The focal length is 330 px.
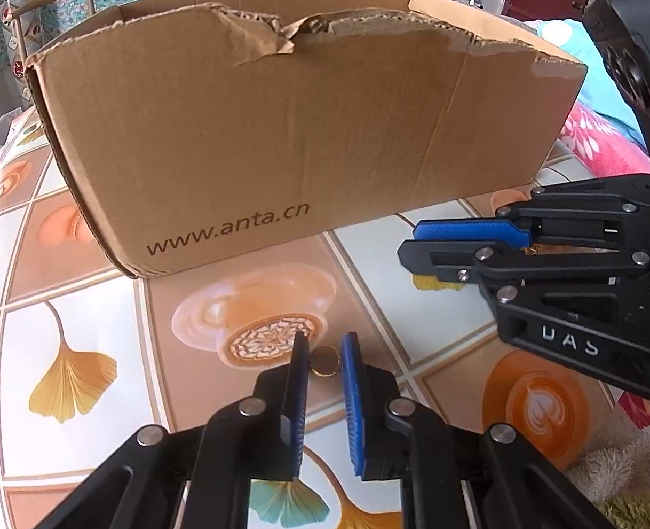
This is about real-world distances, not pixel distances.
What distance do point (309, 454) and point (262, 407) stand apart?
43mm

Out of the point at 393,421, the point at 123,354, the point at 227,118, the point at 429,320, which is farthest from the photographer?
the point at 429,320

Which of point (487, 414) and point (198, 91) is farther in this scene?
point (487, 414)

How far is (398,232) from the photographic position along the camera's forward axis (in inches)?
6.90

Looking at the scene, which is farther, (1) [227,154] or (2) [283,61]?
(1) [227,154]

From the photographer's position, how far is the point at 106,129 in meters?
0.081

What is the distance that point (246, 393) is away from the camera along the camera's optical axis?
0.116m

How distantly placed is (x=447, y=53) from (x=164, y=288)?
16.1 cm

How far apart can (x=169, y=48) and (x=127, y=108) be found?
23 millimetres

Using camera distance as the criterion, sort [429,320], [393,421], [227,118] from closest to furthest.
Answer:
[393,421]
[227,118]
[429,320]

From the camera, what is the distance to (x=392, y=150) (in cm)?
14.2

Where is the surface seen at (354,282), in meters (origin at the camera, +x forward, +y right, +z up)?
(0.153, 0.014, -0.008)

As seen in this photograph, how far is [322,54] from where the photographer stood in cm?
9.1

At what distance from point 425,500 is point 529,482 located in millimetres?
26

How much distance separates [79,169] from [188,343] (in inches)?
3.21

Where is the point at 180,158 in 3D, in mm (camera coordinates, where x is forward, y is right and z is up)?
(102, -50, 37)

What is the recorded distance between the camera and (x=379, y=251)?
6.53 inches

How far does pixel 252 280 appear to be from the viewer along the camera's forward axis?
149 millimetres

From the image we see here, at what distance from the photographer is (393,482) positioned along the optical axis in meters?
0.098

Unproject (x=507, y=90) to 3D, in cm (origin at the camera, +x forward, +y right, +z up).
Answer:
(13.4, 9.5, 9.0)

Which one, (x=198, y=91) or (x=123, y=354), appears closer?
(x=198, y=91)

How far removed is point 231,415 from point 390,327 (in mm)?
84

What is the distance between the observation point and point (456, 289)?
15.5 cm
